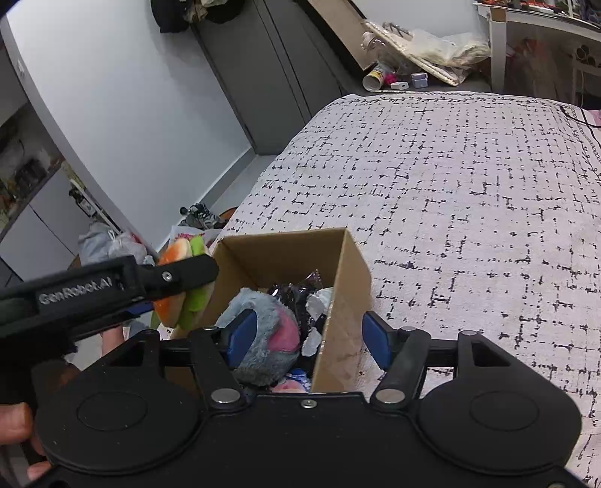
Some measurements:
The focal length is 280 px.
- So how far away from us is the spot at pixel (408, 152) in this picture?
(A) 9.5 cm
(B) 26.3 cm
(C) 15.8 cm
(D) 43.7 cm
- D
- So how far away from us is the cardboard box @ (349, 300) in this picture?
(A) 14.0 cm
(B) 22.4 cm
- B
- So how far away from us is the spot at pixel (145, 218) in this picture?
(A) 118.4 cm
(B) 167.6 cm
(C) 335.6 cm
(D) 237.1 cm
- A
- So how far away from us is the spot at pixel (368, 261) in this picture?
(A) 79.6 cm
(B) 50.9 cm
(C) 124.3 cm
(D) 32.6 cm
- D
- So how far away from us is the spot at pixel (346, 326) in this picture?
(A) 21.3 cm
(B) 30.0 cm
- A
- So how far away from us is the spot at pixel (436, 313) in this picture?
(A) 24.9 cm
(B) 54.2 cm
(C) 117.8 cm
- A
